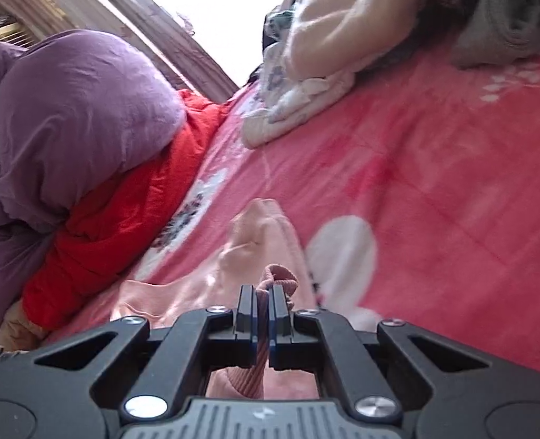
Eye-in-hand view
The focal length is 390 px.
<question>Say which is nearer to the lens: pixel [426, 25] or pixel [352, 245]. Answer in a sentence.</question>
<answer>That's pixel [352, 245].</answer>
<question>Find the distance between pixel [180, 27] and the camera. No need to be exact. Answer in a sentence.</question>
<answer>It's 1.97 meters away.</answer>
<question>Is it pixel [239, 242] or pixel [184, 258] that's farther from the camera? Answer in a sentence.</question>
<answer>Pixel [184, 258] is deeper.</answer>
<question>How far back from the lens is pixel [323, 249]? No need to be exact. Tell me briefly.</question>
<answer>Roughly 0.33 meters.</answer>
<question>Estimate depth: pixel [269, 208]. No need to be exact. Tell me briefly.</question>
<answer>Looks like 0.39 meters.</answer>
